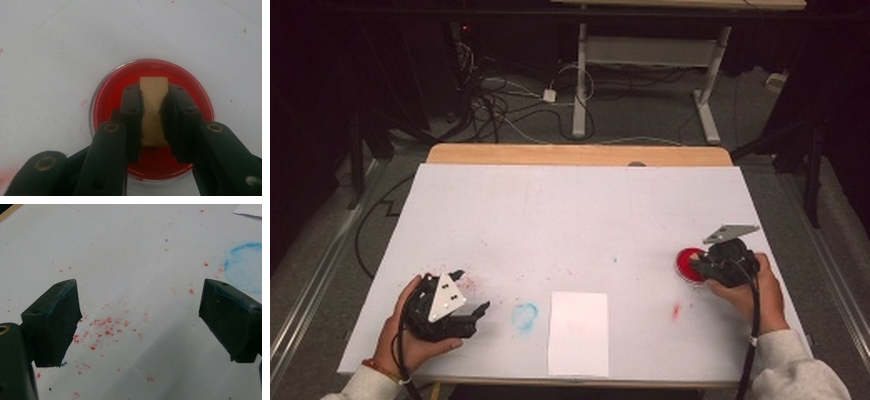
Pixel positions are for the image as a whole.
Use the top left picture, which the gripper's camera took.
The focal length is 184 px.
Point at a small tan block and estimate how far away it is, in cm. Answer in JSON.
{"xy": [153, 109], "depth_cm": 9.7}
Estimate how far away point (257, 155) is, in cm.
12.8
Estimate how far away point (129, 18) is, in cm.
15.4
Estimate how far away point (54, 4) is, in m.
0.150
